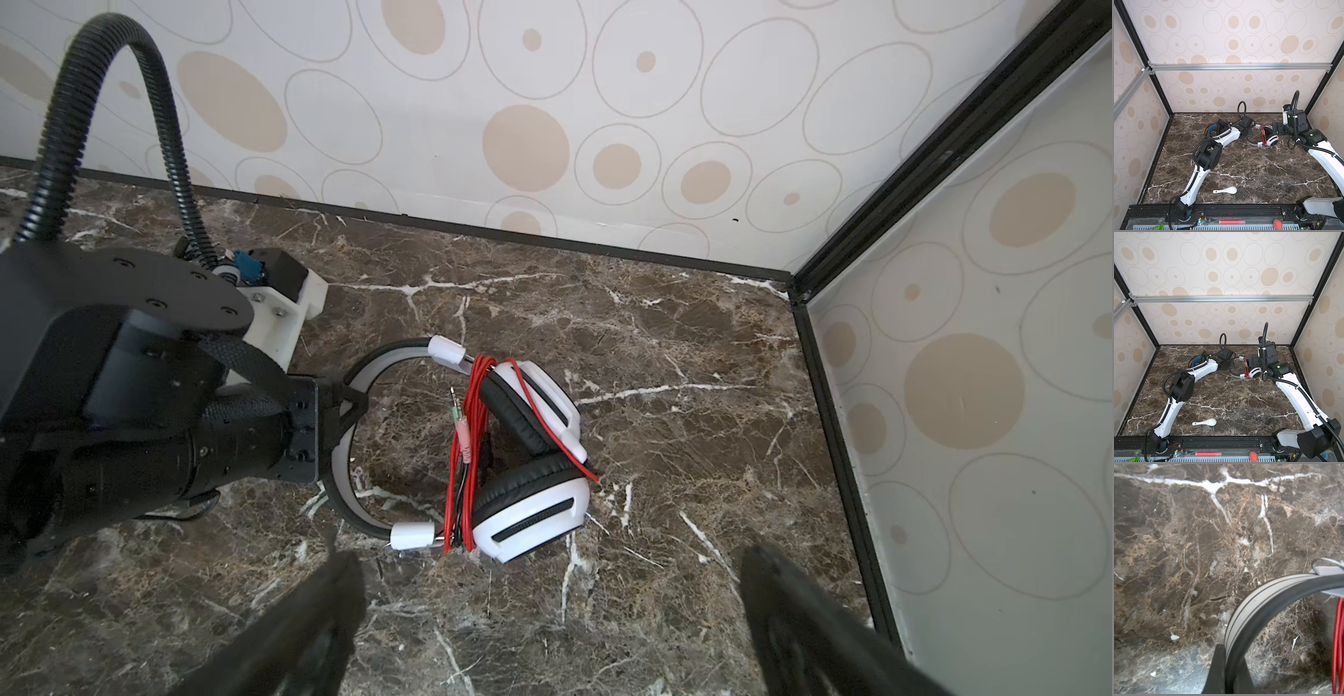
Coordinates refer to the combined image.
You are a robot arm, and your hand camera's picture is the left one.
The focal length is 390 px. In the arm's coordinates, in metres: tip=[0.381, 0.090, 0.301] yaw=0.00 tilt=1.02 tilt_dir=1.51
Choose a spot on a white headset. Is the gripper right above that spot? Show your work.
White headset: at (529, 507)
Going straight down, the gripper lands at: (520, 589)
Error right in the image ≈ 0.002 m
Error up in the image ≈ 0.044 m
Image right, in the arm's axes = (cos(yaw), sin(yaw)) = (cos(0.00), sin(0.00)) = (1.000, 0.000)
Image up, in the arm's axes = (-sin(yaw), cos(yaw)) = (0.000, 1.000)
Move = error right · image right + error up · image up = 0.002 · (1.000, 0.000) + 0.044 · (0.000, 1.000) = (0.002, 0.044) m
Target = tip + move = (0.381, 0.090) + (0.002, 0.044) = (0.383, 0.134) m
Distance to move = √(0.002² + 0.044²) = 0.044 m
Lined up (within 0.02 m)? 0.044 ≥ 0.02, so no
